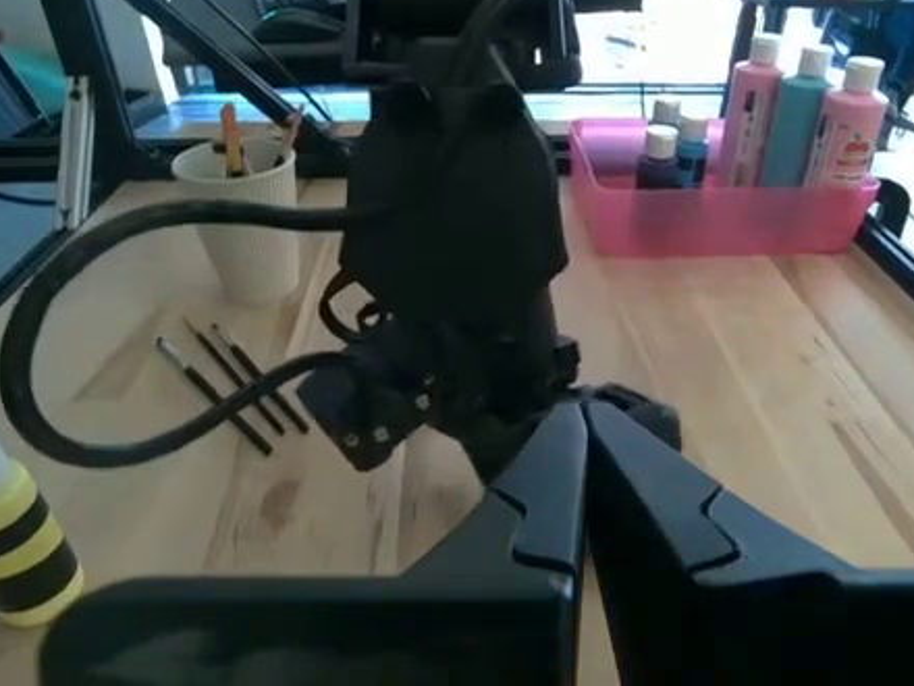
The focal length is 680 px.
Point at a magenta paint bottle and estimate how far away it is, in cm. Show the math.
Pixel: (854, 107)
Edge pixels: (835, 187), (866, 60)
Apparent size = √((866 − 835)² + (187 − 60)²) = 131 px
True size ≈ 10.2 cm
Depth = focal length × true size / apparent size = 680 × 10.2 / 131 = 52.9 cm
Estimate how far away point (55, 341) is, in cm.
47.3
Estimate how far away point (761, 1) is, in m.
2.14
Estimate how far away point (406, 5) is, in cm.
23.9
